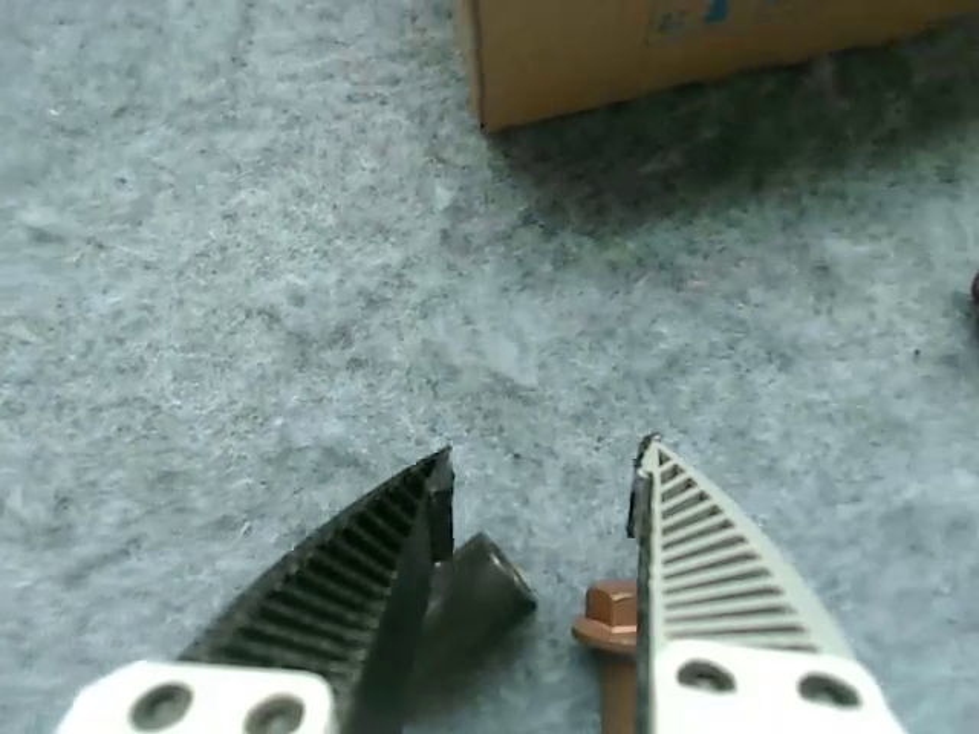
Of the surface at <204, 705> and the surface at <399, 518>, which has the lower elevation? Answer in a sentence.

The surface at <399, 518> is lower.

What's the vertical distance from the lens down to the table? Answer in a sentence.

It's 14.2 centimetres up.

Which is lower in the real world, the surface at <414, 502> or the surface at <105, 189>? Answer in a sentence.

It's the surface at <105, 189>.

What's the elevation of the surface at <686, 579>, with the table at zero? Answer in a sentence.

Its height is 4.5 centimetres.

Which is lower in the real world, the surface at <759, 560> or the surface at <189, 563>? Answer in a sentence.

It's the surface at <189, 563>.

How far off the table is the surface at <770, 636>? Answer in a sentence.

Its height is 5.5 centimetres.

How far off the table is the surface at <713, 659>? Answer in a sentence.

It's 6.1 centimetres up.

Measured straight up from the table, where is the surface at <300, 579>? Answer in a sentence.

It's 4.4 centimetres up.

